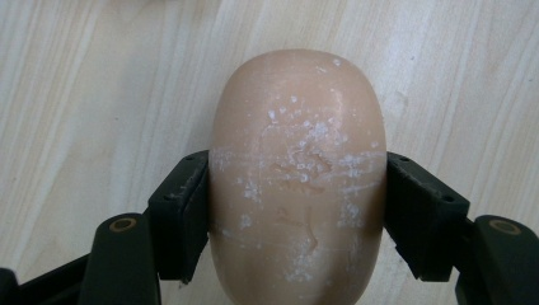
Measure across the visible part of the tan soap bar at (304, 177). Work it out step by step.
True span ≈ 5.2 cm
Edges: (210, 177), (384, 177)
Span in pixels = 384 − 210 = 174 px
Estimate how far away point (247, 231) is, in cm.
7.6
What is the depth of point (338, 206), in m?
0.075
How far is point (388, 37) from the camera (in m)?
0.134
